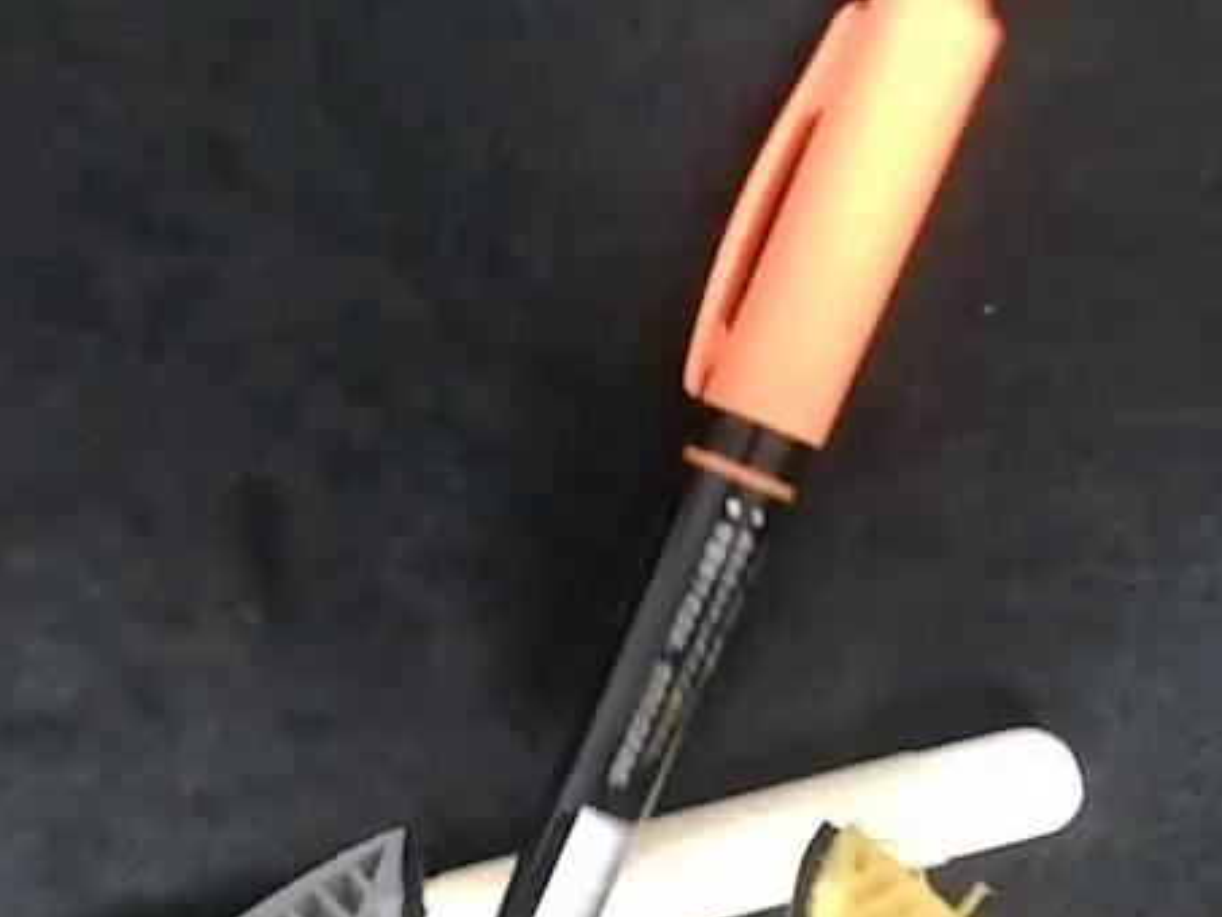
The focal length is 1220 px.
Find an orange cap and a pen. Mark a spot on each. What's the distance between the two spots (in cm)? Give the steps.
Orange cap: at (872, 120), depth ≈ 10.8 cm
Pen: at (842, 179), depth ≈ 11.0 cm
Offset in the image plane ≈ 0.5 cm
Depth offset = 11.0 − 10.8 = 0.2 cm
Distance = √(offset in the image plane² + depth offset²) = √(0.5² + 0.2²) = 0.5 cm
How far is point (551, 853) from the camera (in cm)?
12.6
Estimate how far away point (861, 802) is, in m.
0.139
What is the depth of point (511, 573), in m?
0.140
